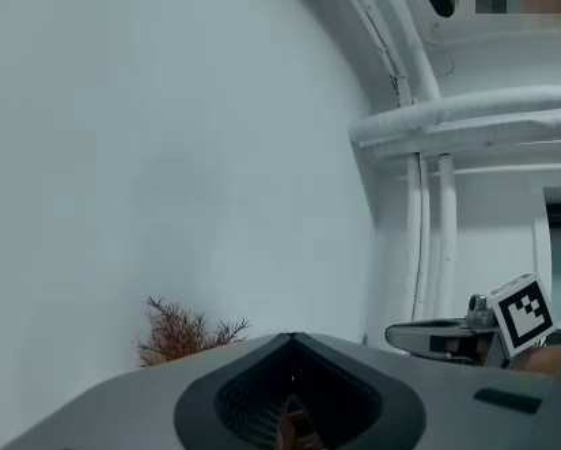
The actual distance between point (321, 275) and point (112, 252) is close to 75.2 centimetres.
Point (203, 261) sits 50.3 centimetres from the camera.
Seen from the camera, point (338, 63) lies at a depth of 113.7 centimetres.
